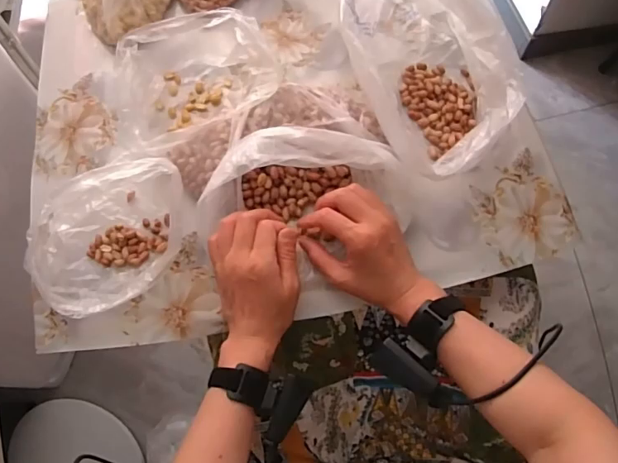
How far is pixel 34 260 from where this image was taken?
0.45 metres

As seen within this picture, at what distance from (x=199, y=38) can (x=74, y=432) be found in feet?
2.69

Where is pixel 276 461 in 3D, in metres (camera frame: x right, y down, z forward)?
(-0.031, 0.261, 0.531)

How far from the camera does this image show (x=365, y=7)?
557mm

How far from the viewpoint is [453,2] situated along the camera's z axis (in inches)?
20.88

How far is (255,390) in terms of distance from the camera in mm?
449

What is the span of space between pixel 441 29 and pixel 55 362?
3.011ft

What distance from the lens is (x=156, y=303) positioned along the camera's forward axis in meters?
0.51

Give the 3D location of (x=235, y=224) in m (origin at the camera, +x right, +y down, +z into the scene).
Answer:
(-0.069, -0.006, 0.477)

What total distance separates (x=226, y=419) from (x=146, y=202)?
24.9 centimetres

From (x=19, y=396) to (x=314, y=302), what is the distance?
803mm

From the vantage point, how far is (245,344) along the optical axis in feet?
1.52

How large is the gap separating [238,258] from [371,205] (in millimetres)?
133

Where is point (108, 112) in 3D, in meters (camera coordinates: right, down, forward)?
(-0.246, -0.142, 0.575)

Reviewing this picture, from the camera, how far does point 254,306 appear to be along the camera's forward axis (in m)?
0.46

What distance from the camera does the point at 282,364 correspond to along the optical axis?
545mm

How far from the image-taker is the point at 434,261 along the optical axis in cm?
52.0

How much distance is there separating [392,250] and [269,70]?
234 mm
